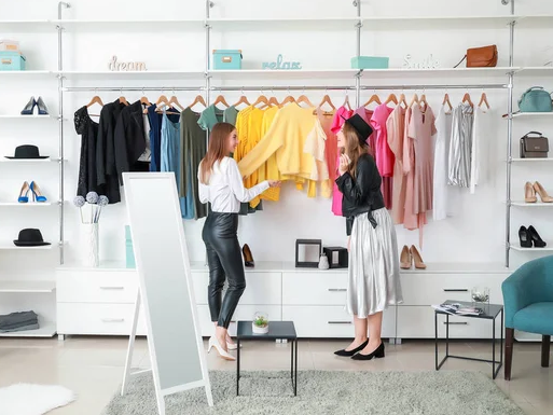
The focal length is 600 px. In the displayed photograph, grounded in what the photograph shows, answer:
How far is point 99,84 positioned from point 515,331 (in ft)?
13.5

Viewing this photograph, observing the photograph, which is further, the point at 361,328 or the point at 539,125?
the point at 539,125

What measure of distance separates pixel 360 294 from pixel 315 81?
6.48 ft

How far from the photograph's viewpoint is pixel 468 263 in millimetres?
5226

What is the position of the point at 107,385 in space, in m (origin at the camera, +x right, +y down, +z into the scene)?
(-1.09, 1.14, 3.80)

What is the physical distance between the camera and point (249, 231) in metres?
5.26

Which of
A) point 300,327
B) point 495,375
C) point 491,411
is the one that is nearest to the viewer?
point 491,411

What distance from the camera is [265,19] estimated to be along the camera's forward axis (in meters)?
4.82

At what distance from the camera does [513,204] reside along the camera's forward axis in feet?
16.5

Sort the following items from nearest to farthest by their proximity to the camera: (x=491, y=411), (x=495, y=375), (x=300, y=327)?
(x=491, y=411), (x=495, y=375), (x=300, y=327)

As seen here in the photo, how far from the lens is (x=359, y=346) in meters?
4.46

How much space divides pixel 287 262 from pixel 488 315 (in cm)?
183

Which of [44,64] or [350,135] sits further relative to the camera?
[44,64]

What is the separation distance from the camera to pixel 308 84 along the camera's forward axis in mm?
5222

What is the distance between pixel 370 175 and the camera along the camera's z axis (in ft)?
13.6

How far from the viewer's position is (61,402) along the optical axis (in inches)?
136

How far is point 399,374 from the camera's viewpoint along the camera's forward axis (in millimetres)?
3984

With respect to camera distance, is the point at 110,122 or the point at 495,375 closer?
the point at 495,375

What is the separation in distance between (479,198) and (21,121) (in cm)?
411

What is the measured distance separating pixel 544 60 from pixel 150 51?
3.41 meters

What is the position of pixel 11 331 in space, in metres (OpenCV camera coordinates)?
(-2.21, 1.04, 4.93)

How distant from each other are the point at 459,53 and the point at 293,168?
1794mm

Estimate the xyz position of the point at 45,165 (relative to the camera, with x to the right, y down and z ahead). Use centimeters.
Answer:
(-206, -38, 528)
